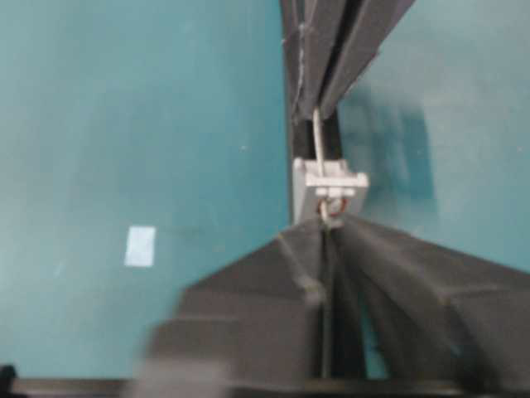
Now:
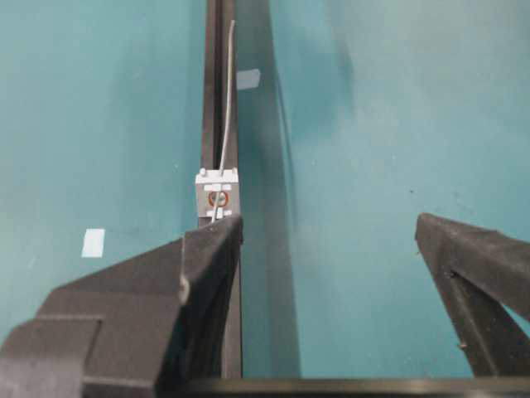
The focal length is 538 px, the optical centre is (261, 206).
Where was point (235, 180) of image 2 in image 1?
[363, 184]
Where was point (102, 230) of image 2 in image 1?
[151, 230]
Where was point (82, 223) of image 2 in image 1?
[125, 217]
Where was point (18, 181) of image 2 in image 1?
[42, 155]
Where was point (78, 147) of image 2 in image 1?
[118, 114]
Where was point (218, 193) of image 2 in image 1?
[335, 199]
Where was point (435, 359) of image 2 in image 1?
out of view
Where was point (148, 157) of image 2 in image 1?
[208, 133]
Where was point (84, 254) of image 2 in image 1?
[128, 260]
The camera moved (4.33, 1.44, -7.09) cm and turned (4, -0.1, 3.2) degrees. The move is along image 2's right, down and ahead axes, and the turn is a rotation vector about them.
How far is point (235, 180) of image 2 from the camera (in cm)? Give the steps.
Match in image 1: (363, 184)
Lens distortion: small
With the camera's turn undone = (363, 184) rotated by (-4, 0.1, -3.2) degrees = (364, 216)
Shift in x = 364 − 235 = 129 px
Pixels from centre = 364 − 261 = 103 px
Depth = (focal length × move right − pixels from centre × move ahead) ÷ shift = (538 × 4.33 − 103 × (-7.09)) ÷ 129 = (2329.54 − (-730.27)) ÷ 129 = 3059.81 ÷ 129 = 23.7 cm
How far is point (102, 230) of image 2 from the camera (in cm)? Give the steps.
Match in image 1: (151, 230)
Lens distortion: small
With the camera's turn undone = (151, 230) rotated by (-4, 0.1, -3.2) degrees = (154, 274)
Shift in x = 154 − 102 = 52 px
Pixels from centre = 154 − 261 = -107 px
Depth = (focal length × move right − pixels from centre × move ahead) ÷ shift = (538 × 4.33 − (-107) × (-7.09)) ÷ 52 = (2329.54 − 758.63) ÷ 52 = 1570.91 ÷ 52 = 30.2 cm
